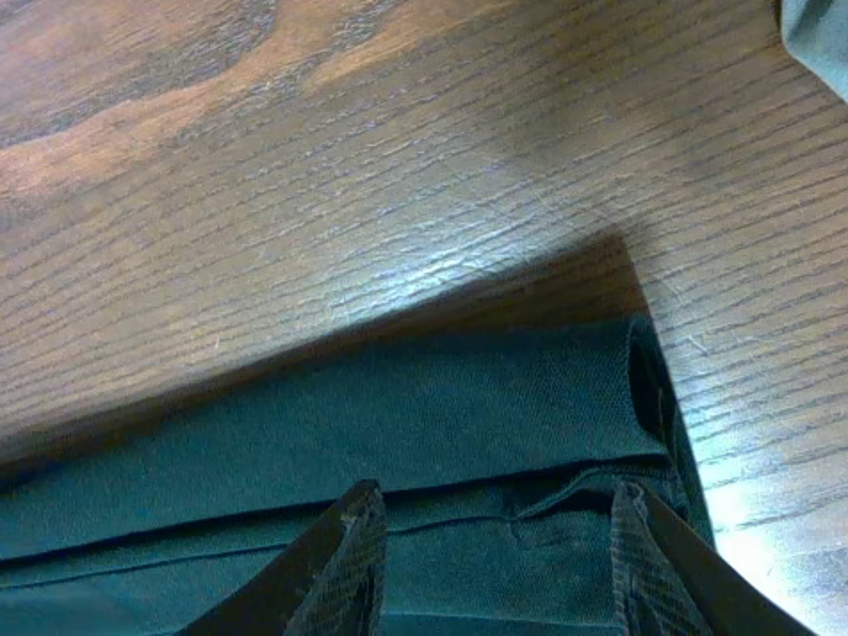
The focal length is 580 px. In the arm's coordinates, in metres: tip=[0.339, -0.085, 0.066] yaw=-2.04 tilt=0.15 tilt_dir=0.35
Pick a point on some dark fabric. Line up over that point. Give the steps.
Dark fabric: pixel (496, 424)
Spot straight below the gripper: (524, 367)
Offset right in the picture ≈ -0.008 m
Offset up in the picture ≈ -0.016 m
Picture right, in the arm's axes = (cos(yaw), sin(yaw)) = (cos(-2.04), sin(-2.04)) = (-0.452, -0.892)
Picture up, in the arm's axes = (-sin(yaw), cos(yaw)) = (0.892, -0.452)
Move = offset right · picture right + offset up · picture up = -0.008 · (-0.452, -0.892) + (-0.016) · (0.892, -0.452) = (-0.011, 0.014) m
New position = tip + move = (0.339, -0.085) + (-0.011, 0.014) = (0.328, -0.071) m
Distance to move = √((-0.011)² + 0.014²) = 0.018 m
Already lined up (within 0.02 m)? 0.018 < 0.02, so yes
